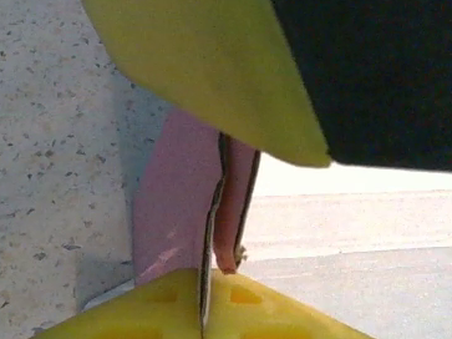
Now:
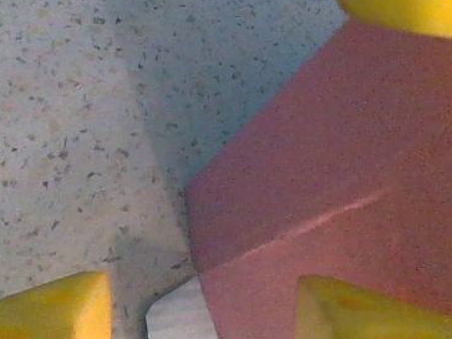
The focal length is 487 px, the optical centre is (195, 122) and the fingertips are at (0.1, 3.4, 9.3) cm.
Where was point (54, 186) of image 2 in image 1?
[36, 178]
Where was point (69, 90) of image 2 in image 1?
[66, 99]
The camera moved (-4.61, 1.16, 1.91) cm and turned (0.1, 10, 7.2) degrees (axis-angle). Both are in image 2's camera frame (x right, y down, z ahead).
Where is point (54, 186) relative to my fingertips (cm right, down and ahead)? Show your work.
In image 1: (36, 178)
Lens distortion: small
With the camera's turn undone = (36, 178) rotated by (-0.1, -10, -7.2) degrees = (-55, 210)
Shift in x = -55 - 54 = -109 px
Pixels from centre = -55 - 195 = -250 px
Depth = (focal length × move right - pixels from centre × move ahead) / shift = (487 × (-4.61) - (-250) × 1.91) / (-109) = (-2245.07 - (-477.5)) / (-109) = -1767.57 / (-109) = 16.2 cm
Right of the camera = (x - centre x) × depth / focal length = (54 - 195) × 16.2 / 487 = -4.7 cm
Down from the camera = (y - centre y) × depth / focal length = (186 - 122) × 16.2 / 487 = 2.1 cm
Offset = (right, down, depth) - fingertips = (-4.7, 2.1, 16.2) - (0.1, 3.4, 9.3) = (-4.8, -1.3, 6.9) cm
Would the fingertips close on that exact spot? no
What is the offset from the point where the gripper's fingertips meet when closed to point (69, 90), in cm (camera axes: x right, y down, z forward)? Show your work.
In image 1: (66, 99)
Lens distortion: small
With the camera's turn undone = (66, 99) rotated by (-0.1, -10, -7.2) degrees = (-32, 121)
Shift in x = -32 - 69 = -101 px
Pixels from centre = -32 - 195 = -227 px
Depth = (focal length × move right - pixels from centre × move ahead) / shift = (487 × (-4.61) - (-227) × 1.91) / (-101) = (-2245.07 - (-433.57)) / (-101) = -1811.5 / (-101) = 17.9 cm
Right of the camera = (x - centre x) × depth / focal length = (69 - 195) × 17.9 / 487 = -4.6 cm
Down from the camera = (y - centre y) × depth / focal length = (90 - 122) × 17.9 / 487 = -1.2 cm
Offset = (right, down, depth) - fingertips = (-4.6, -1.2, 17.9) - (0.1, 3.4, 9.3) = (-4.7, -4.6, 8.6) cm
Would the fingertips close on that exact spot? no
